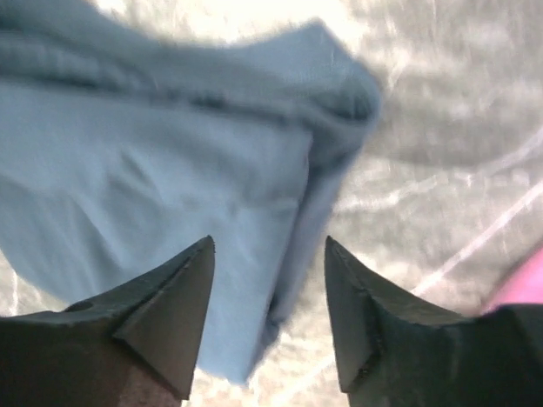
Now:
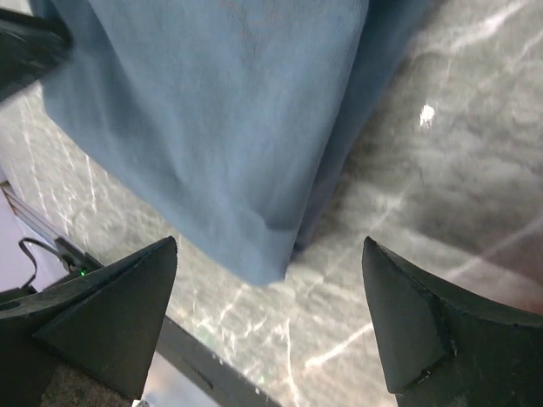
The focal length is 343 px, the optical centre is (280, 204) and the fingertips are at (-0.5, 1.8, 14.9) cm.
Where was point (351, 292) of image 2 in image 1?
[312, 342]
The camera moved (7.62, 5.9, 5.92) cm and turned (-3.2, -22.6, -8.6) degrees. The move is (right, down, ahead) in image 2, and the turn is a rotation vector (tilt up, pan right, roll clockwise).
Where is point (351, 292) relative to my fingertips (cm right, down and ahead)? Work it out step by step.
In image 1: (312, 342)
Lens distortion: small
With the camera's turn undone = (312, 342) rotated by (3.2, 22.6, 8.6) degrees = (436, 348)
Parallax in x = 436 - 351 = 85 px
Pixels from centre = 436 - 280 = 156 px
Depth = (focal length * move right - pixels from centre * move ahead) / parallax = (343 * 7.62 - 156 * 5.92) / 85 = (2613.66 - 923.52) / 85 = 1690.14 / 85 = 19.9 cm
Right of the camera = (x - centre x) * depth / focal length = (351 - 280) * 19.9 / 343 = 4.1 cm
Down from the camera = (y - centre y) * depth / focal length = (292 - 204) * 19.9 / 343 = 5.1 cm
From the fingertips = (right, down, depth) - fingertips = (4.1, 5.1, 19.9) - (-0.5, 1.8, 14.9) = (4.6, 3.3, 5.0) cm
Between the fingers? no
